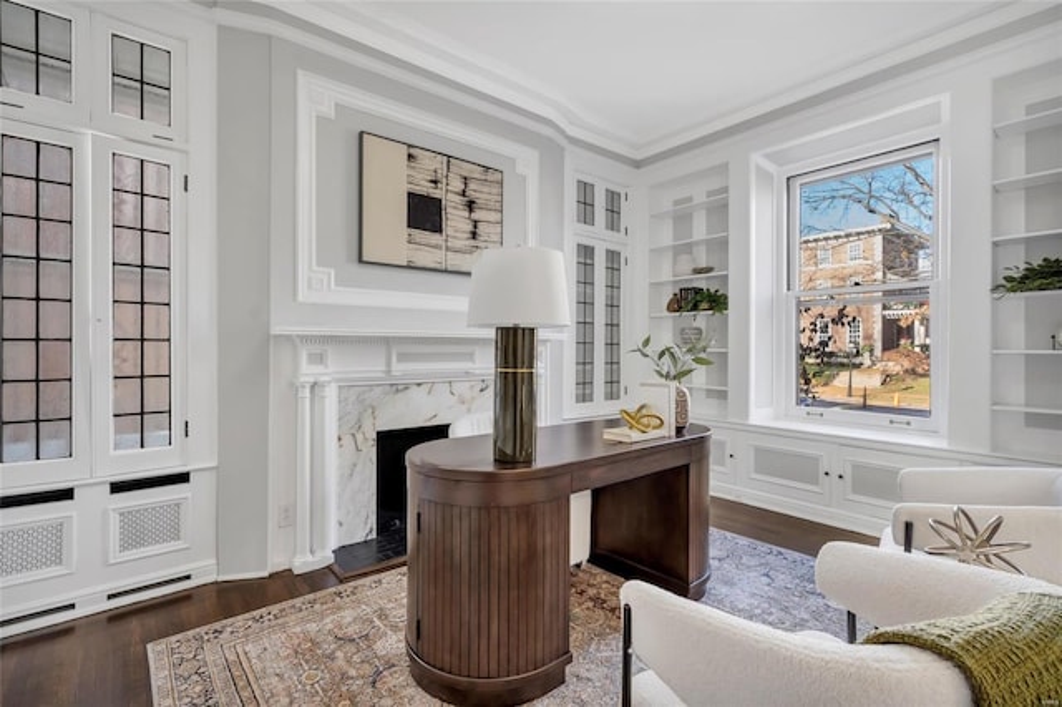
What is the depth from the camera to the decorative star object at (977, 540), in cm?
166.2
